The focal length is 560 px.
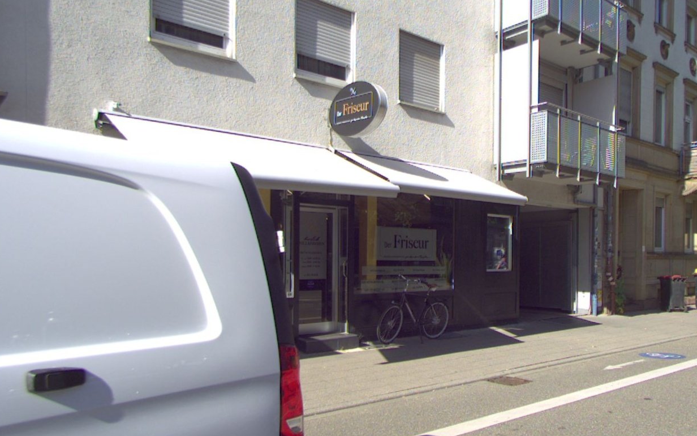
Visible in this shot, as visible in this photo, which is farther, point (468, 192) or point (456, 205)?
point (456, 205)

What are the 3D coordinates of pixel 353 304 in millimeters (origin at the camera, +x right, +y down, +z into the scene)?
(112, 1433, 9541)

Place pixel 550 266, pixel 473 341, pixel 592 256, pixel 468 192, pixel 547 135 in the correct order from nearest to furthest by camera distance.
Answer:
1. pixel 468 192
2. pixel 473 341
3. pixel 547 135
4. pixel 592 256
5. pixel 550 266

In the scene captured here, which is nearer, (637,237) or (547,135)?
(547,135)

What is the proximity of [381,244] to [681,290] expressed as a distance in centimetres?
1088

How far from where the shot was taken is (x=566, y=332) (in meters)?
11.1

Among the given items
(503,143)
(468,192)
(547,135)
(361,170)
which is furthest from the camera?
(503,143)

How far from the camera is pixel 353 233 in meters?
9.79

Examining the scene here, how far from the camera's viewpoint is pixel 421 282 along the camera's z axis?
9.81 m

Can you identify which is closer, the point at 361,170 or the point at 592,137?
the point at 361,170

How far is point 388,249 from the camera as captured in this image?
1009cm

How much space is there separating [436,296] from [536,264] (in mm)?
6673

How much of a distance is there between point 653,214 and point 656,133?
237 centimetres

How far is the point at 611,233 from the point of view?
14879mm

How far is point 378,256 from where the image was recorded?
1007 cm

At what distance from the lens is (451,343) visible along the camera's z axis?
377 inches

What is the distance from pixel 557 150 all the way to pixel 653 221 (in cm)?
761

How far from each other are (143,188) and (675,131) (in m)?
19.7

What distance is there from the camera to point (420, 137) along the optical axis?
10.7 m

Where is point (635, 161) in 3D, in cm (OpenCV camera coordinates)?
(809, -152, 1551)

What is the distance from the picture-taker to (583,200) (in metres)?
14.1

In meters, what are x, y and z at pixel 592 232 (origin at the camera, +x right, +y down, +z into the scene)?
(6.51, 0.36, 14.56)

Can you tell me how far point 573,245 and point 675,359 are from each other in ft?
21.1
